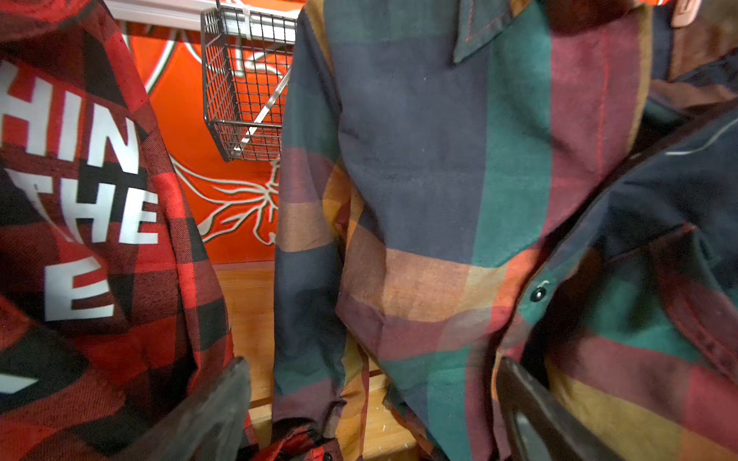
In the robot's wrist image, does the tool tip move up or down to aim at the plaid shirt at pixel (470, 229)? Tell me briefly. It's up.
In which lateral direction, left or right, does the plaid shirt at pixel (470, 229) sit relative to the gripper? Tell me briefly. For the plaid shirt at pixel (470, 229), it's right.
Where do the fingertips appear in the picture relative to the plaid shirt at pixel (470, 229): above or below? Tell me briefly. The fingertips appear below the plaid shirt at pixel (470, 229) in the picture.
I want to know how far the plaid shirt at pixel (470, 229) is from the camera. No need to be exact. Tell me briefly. 16 cm.
